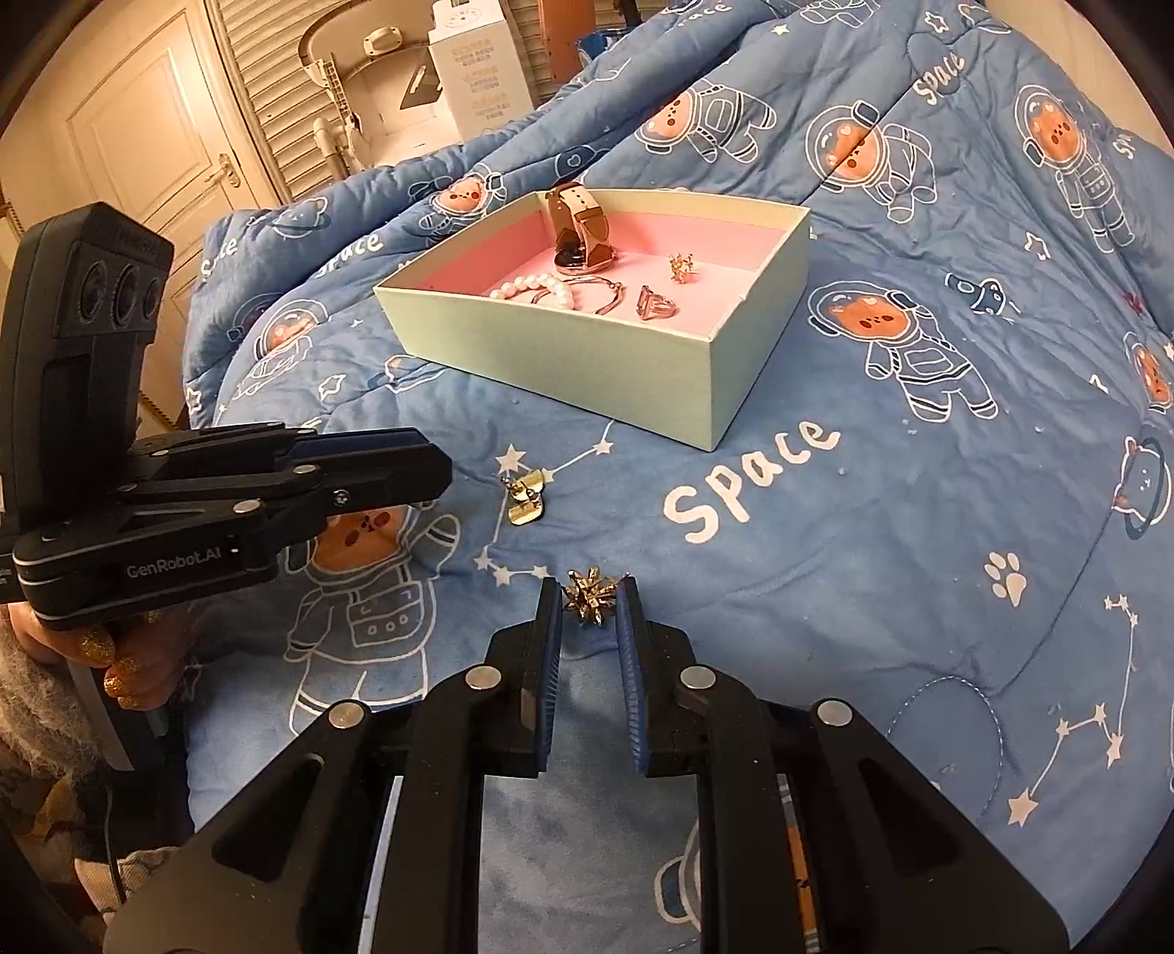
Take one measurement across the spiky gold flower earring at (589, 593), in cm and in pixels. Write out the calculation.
True size ≈ 1.7 cm
Edges: (583, 622), (596, 567)
Apparent size = √((596 - 583)² + (622 - 567)²) = 57 px
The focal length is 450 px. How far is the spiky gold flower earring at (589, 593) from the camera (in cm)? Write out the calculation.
Distance = focal length × true size / apparent size = 450 × 1.7 / 57 = 13.4 cm
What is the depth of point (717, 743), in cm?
6.1
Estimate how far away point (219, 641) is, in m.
0.14
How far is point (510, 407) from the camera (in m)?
0.20
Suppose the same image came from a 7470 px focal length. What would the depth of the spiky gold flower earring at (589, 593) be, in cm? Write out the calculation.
Distance = focal length × true size / apparent size = 7470 × 1.7 / 57 = 222.8 cm
